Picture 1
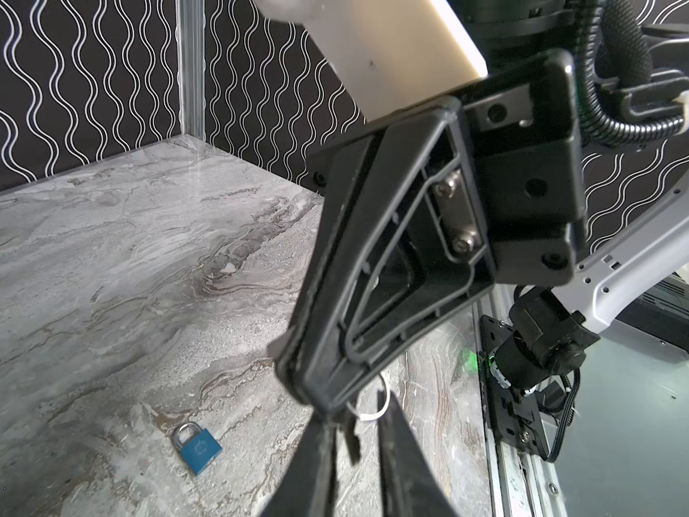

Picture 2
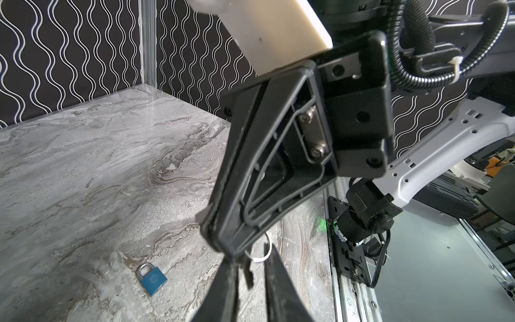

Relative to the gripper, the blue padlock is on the left.
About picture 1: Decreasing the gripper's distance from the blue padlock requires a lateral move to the left.
